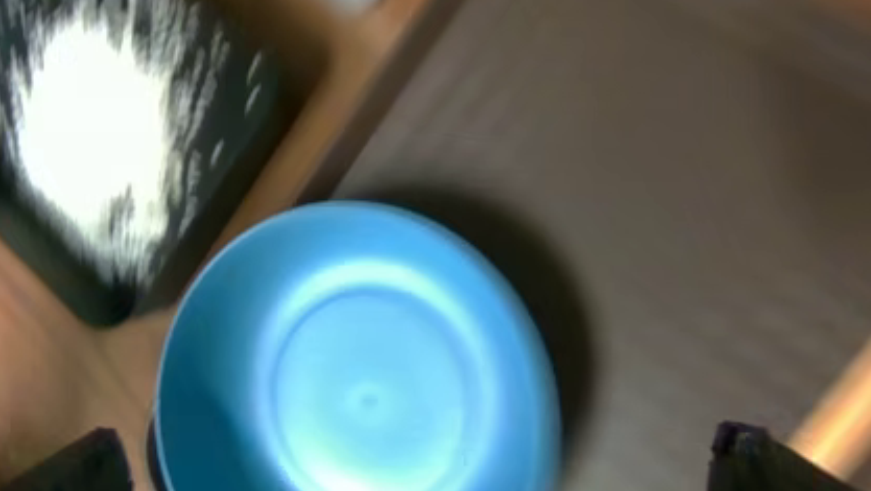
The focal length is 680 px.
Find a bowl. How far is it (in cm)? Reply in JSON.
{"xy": [358, 414], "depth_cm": 36.9}
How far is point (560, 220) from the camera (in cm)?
34.5
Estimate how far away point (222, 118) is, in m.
0.411
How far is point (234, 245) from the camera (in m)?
0.349
